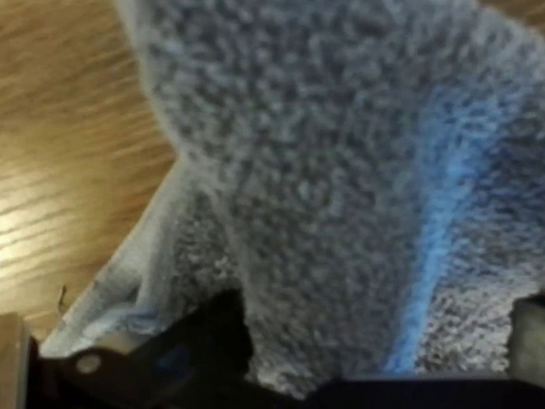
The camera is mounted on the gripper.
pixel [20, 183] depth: 5 in
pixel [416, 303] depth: 5 in
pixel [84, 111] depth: 5 in
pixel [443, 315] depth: 5 in
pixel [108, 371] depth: 4 in
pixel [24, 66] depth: 5 in
